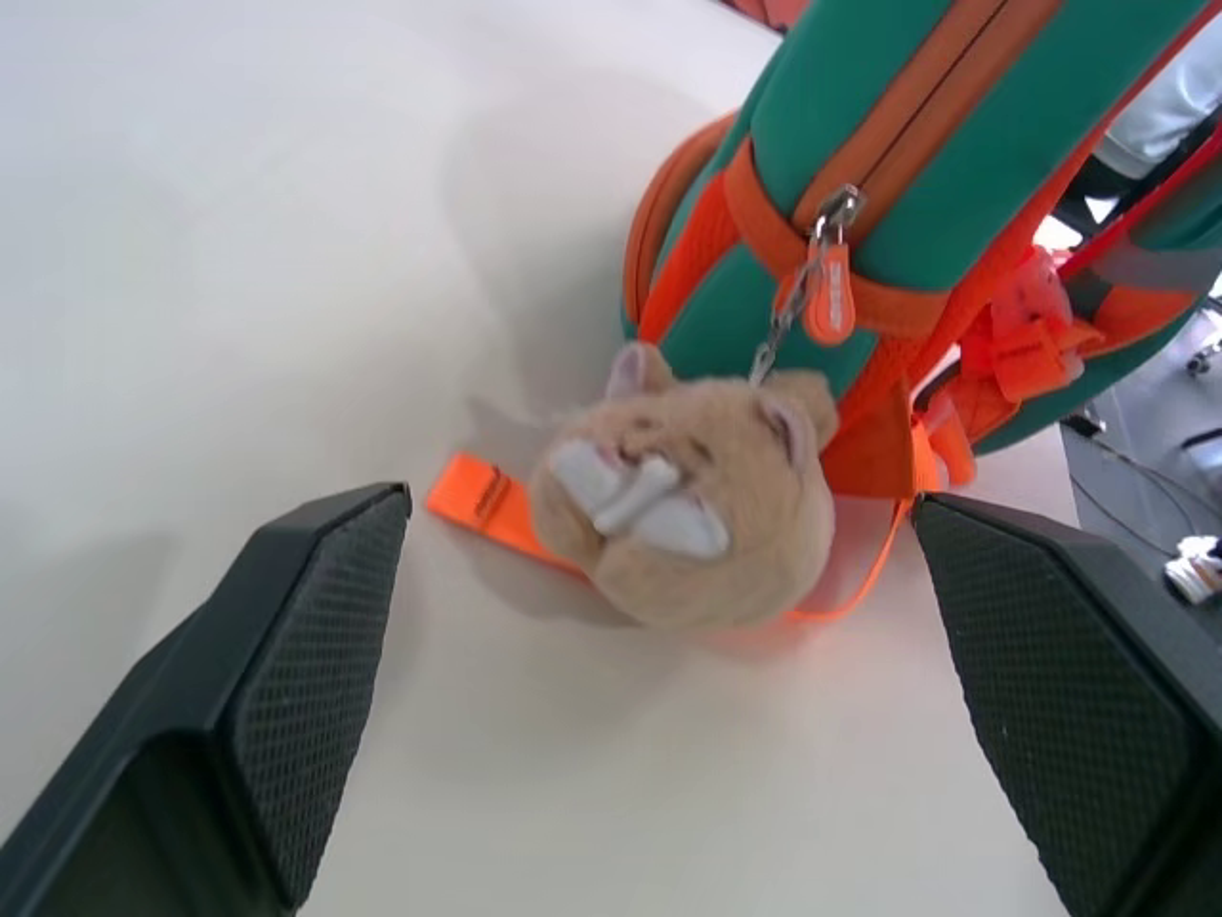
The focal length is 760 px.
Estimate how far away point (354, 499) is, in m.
0.094
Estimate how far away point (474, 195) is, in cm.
27.6
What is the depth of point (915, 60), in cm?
13.6
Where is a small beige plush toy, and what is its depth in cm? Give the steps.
Location: (684, 491)
Edge pixels: (538, 467), (832, 515)
Apparent span = √((832 - 538)² + (515 - 467)²) = 298 px
True span ≈ 6.6 cm
Depth = focal length · true span / apparent span = 760 · 6.6 / 298 = 16.8 cm
